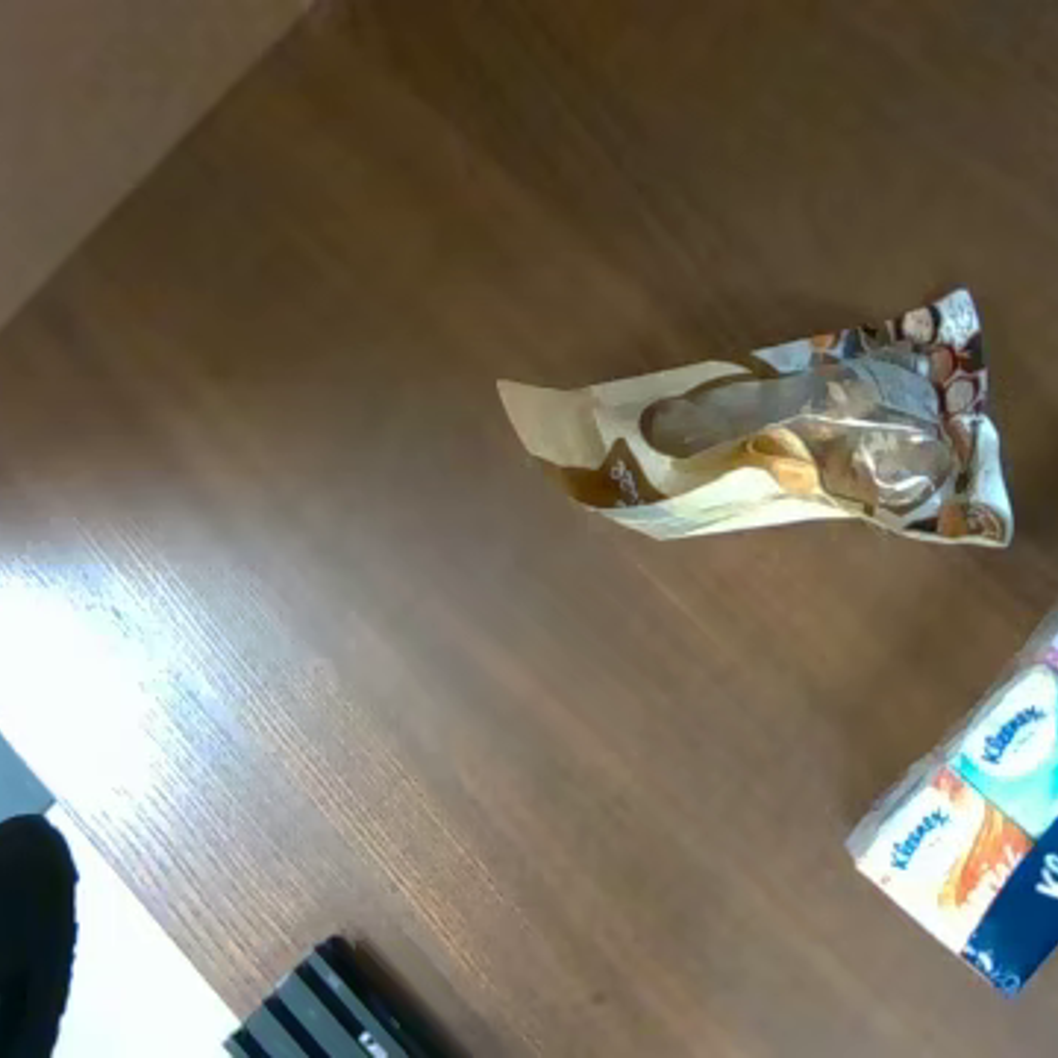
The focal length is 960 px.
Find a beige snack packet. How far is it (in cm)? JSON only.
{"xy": [830, 427], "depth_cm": 39.3}
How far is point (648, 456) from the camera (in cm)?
40.8
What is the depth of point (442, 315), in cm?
47.7
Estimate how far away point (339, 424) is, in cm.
47.5
